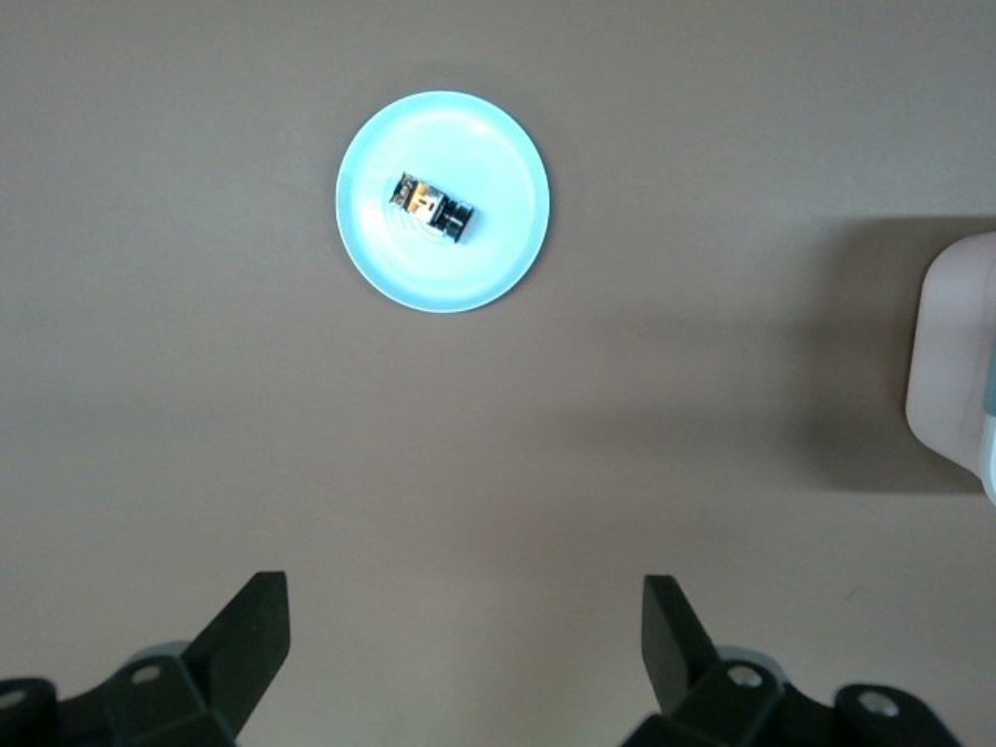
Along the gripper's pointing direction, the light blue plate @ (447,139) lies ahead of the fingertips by 14.7 inches.
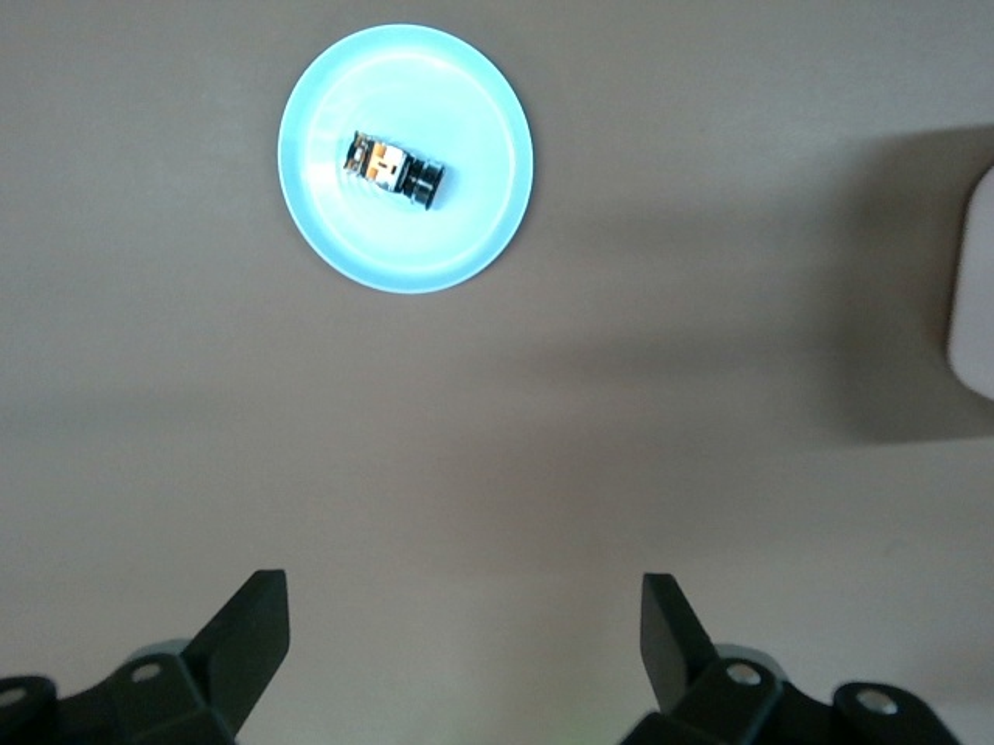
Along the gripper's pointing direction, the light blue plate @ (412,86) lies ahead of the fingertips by 11.2 inches.
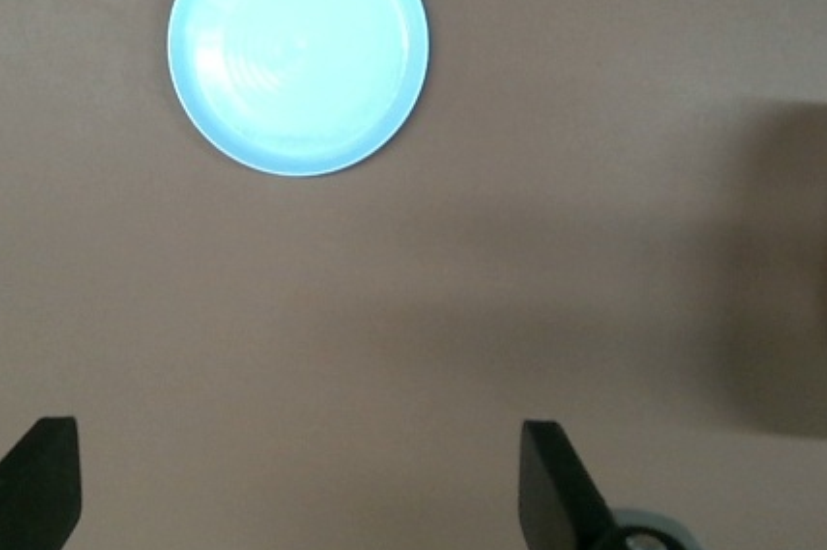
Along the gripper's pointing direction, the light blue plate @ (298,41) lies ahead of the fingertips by 15.3 inches.
